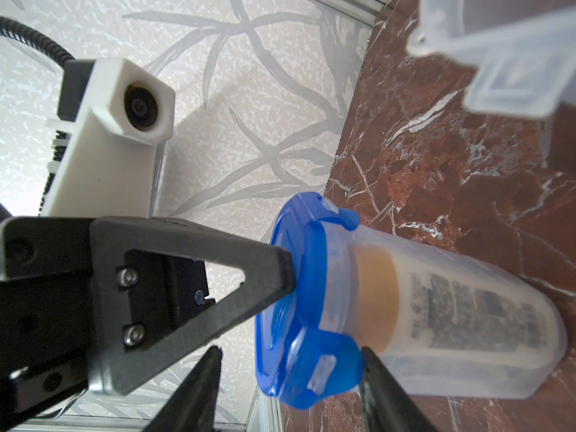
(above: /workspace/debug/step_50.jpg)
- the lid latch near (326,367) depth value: 3.3 inches
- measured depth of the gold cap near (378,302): 3.7 inches
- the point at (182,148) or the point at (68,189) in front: the point at (68,189)
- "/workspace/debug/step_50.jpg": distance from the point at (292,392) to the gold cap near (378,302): 1.7 inches
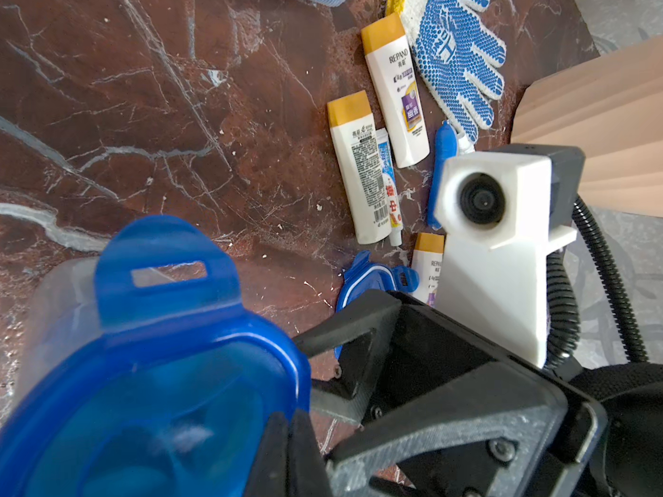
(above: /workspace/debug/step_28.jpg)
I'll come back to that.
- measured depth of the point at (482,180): 5.3 inches
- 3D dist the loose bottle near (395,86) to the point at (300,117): 3.6 inches
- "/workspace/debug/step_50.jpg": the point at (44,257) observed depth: 3.4 inches
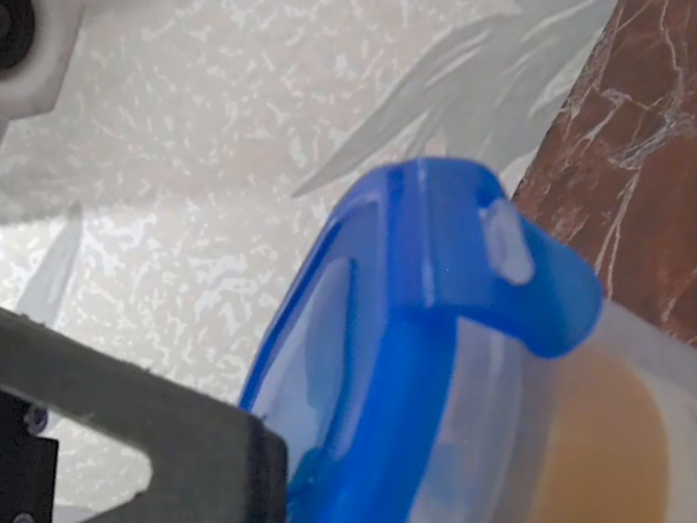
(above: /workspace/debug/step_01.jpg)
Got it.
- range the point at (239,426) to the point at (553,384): 1.6 inches
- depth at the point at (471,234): 3.8 inches
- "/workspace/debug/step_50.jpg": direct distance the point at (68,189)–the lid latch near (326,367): 5.1 inches
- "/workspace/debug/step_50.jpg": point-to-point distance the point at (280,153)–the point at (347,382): 19.0 inches
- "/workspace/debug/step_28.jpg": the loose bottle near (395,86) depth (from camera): 11.3 inches
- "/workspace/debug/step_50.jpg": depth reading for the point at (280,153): 20.9 inches
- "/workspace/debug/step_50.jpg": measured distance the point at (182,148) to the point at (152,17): 8.3 inches
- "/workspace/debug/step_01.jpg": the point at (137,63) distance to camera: 17.9 inches
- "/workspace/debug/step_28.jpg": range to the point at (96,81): 6.4 inches
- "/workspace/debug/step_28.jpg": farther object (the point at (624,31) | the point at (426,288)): the point at (624,31)
